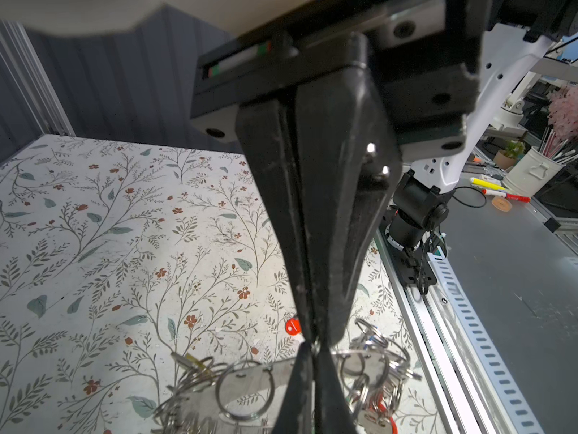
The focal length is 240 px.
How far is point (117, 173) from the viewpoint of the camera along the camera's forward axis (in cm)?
52.9

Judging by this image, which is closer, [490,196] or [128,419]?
[128,419]

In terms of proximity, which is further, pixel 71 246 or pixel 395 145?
pixel 71 246

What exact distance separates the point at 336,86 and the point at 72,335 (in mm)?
403

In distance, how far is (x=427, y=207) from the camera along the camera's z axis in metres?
0.366

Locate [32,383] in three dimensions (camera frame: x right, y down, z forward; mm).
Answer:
(-266, 162, 282)

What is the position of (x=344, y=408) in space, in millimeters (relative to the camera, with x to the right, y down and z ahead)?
(15, 47, 63)

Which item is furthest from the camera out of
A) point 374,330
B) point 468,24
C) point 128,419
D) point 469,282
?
point 469,282

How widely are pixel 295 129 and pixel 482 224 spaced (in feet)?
2.209

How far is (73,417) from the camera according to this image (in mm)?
265

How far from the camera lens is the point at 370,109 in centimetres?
6.7

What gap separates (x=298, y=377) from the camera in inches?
2.92

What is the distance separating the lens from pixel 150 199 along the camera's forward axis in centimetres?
48.8

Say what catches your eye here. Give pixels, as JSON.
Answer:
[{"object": "keyring", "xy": [261, 373]}]

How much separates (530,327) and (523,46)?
40.8 centimetres

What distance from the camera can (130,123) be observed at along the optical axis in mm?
643

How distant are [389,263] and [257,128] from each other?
428 mm

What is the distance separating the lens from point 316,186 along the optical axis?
0.072 m
